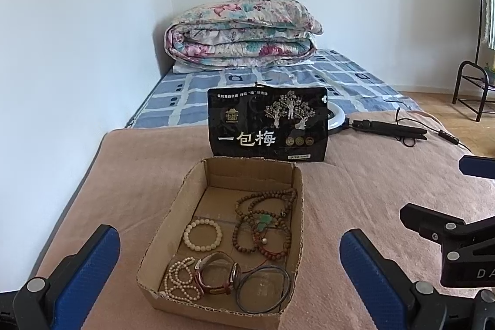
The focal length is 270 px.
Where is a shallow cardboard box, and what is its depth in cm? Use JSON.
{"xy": [210, 191], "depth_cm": 47.1}
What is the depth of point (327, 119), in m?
0.495
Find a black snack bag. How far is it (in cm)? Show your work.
Location: (282, 124)
Edges: (208, 121), (327, 124)
Size in pixels = √((327 - 208)² + (124 - 121)²) = 119 px
True size ≈ 23.3 cm
Distance = focal length × true size / size in pixels = 270 × 23.3 / 119 = 52.9 cm
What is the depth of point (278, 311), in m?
0.270
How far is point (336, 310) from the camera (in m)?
0.264
